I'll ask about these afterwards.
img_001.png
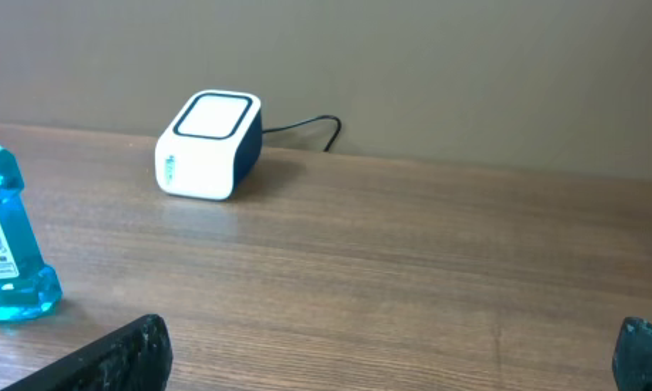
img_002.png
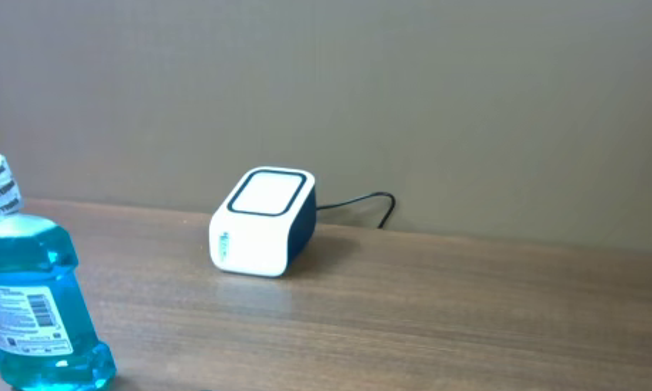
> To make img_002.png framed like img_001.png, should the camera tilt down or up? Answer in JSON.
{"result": "down"}
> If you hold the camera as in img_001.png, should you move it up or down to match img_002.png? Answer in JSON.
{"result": "up"}
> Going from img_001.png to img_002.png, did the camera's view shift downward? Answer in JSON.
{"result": "no"}
